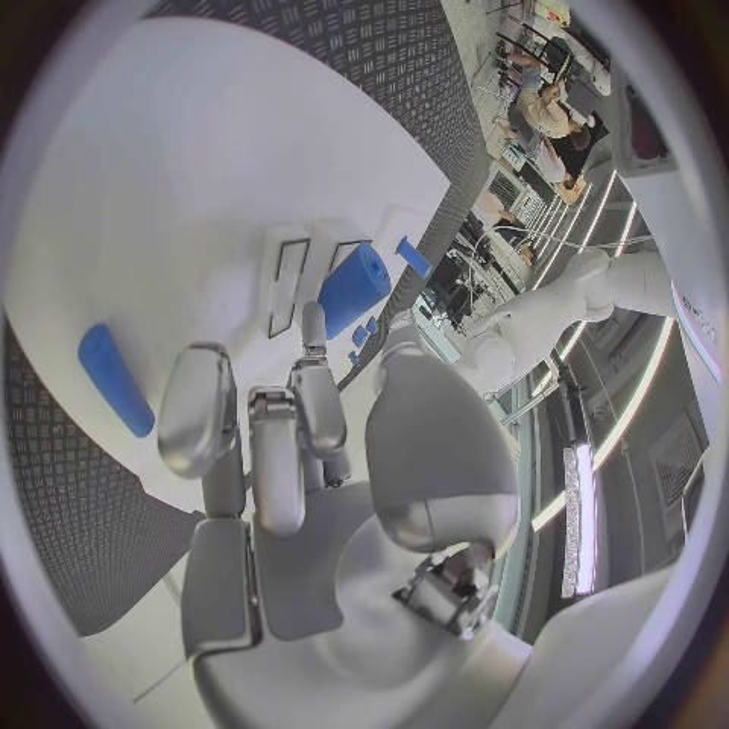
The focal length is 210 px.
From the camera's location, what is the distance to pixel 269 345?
0.479 feet

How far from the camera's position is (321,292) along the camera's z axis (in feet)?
0.41

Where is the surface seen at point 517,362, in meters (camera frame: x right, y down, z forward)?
(0.267, -0.003, 0.281)

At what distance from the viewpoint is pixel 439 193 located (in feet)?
0.74

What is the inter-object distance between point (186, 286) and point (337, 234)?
8.3cm

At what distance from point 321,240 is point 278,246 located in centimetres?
2.6

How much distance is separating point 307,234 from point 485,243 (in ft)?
2.47

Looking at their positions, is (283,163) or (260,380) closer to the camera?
(283,163)

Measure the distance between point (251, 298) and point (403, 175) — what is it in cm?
14.3

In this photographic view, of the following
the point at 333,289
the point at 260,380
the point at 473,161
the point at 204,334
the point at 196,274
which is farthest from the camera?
the point at 473,161

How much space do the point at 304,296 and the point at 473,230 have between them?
72.8cm

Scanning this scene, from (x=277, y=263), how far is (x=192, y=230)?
4.1 cm

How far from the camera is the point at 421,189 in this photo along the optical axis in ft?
0.59

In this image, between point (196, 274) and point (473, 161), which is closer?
point (196, 274)

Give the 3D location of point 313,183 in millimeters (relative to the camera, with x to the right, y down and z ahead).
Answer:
(-22, -74, 87)

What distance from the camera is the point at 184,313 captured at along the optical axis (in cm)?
7.2

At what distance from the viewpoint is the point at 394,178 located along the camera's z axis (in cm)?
13.5

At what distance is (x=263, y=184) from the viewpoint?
6.8cm

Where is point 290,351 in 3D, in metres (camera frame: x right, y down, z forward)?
(-0.060, -0.009, 0.178)

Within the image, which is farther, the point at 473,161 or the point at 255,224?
the point at 473,161

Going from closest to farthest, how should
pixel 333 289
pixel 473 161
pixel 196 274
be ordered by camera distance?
pixel 196 274 → pixel 333 289 → pixel 473 161

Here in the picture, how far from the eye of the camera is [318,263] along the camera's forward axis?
0.364 ft

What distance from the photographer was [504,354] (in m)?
0.28
